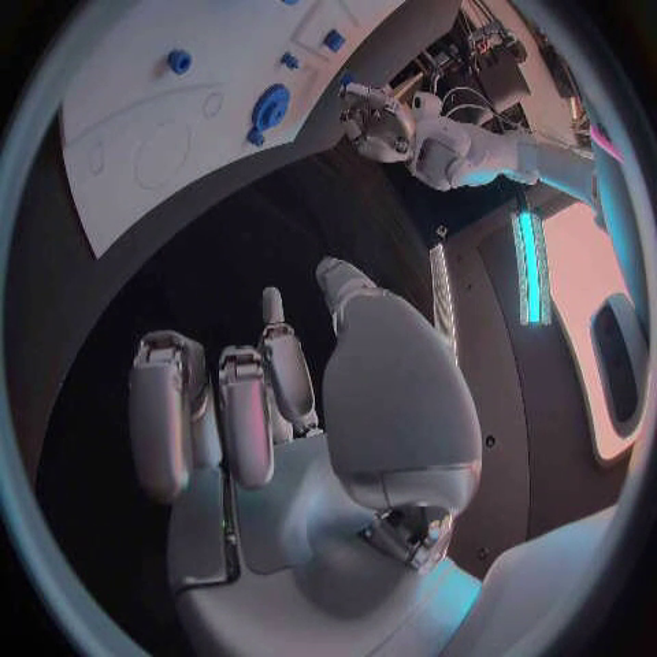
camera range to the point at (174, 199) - 0.18 m.
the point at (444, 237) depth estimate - 2.33 m.
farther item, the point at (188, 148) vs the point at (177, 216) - The point at (177, 216).
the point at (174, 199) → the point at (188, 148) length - 0.07 m.
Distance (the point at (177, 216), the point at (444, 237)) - 3.12 m.
